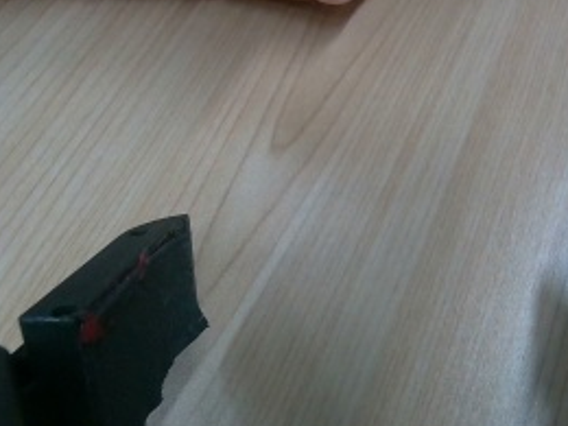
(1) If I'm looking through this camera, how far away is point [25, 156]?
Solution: Its depth is about 15.4 cm.
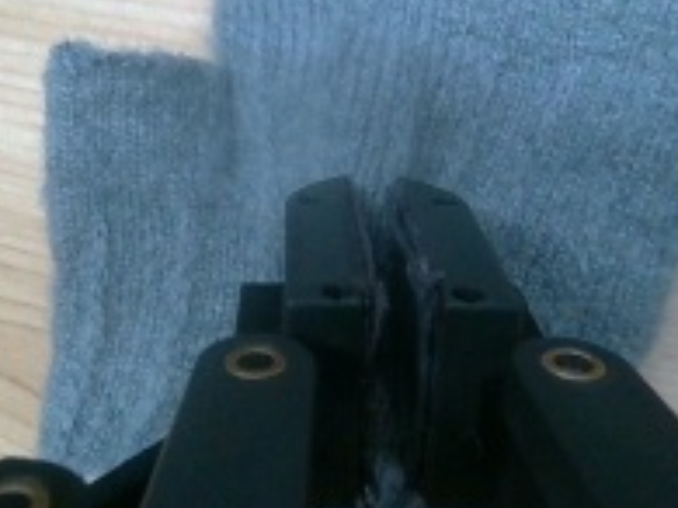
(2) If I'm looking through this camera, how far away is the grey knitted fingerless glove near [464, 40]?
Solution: Its depth is about 12.9 cm.
